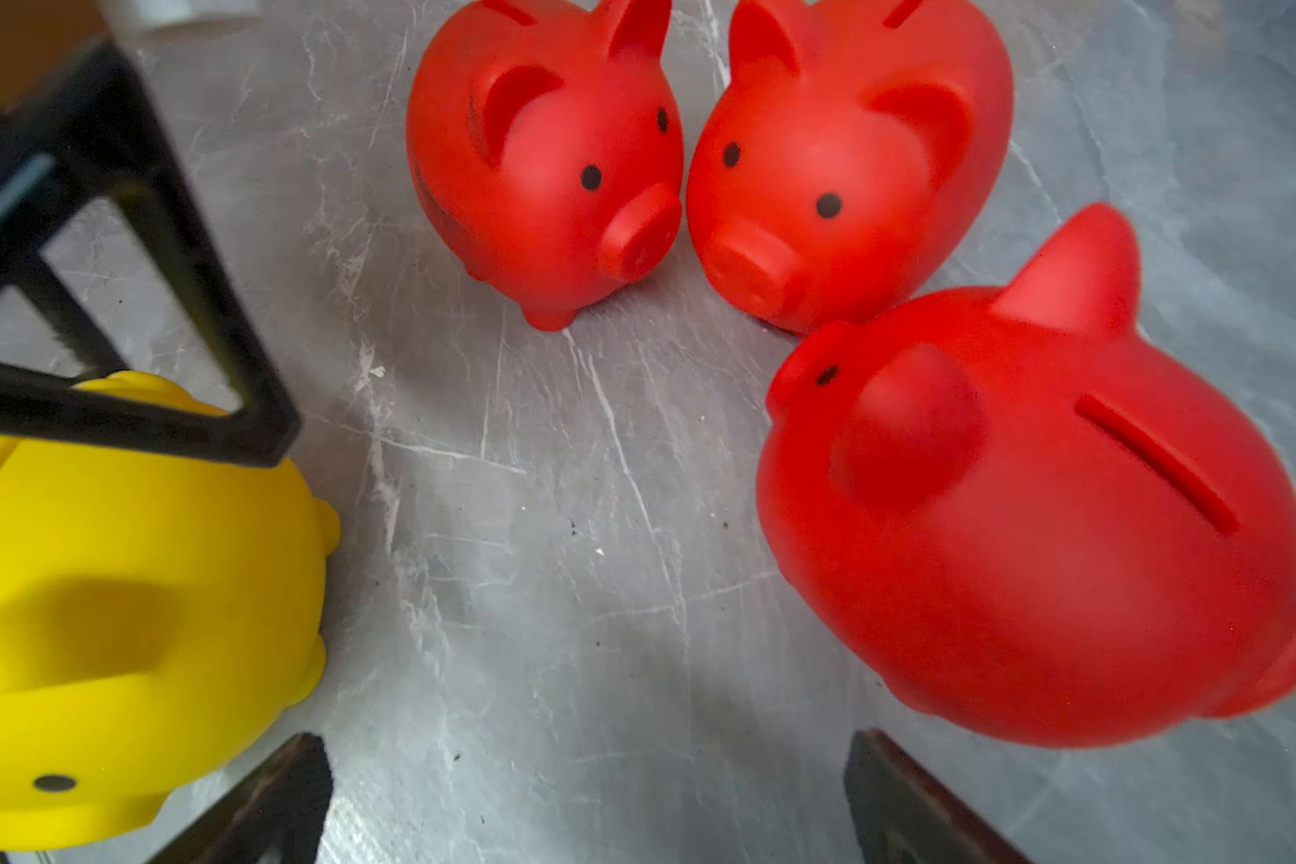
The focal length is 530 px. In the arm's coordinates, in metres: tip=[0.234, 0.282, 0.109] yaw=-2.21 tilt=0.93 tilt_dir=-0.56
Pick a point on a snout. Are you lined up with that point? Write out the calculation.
Snout: at (642, 227)
Going straight down, the gripper lands at: (619, 756)
Error right in the image ≈ 0.014 m
Error up in the image ≈ 0.160 m
Image right, in the arm's axes = (cos(yaw), sin(yaw)) = (cos(-2.21), sin(-2.21)) = (-0.597, -0.803)
Image up, in the arm's axes = (-sin(yaw), cos(yaw)) = (0.803, -0.597)
Move = error right * image right + error up * image up = 0.014 * (-0.597, -0.803) + 0.160 * (0.803, -0.597) = (0.120, -0.107) m
New position = tip + move = (0.234, 0.282) + (0.120, -0.107) = (0.354, 0.175) m
Length of the move = sqrt(0.120^2 + (-0.107)^2) = 0.161 m
Lined up (within 0.02 m)? 0.161 >= 0.02, so no
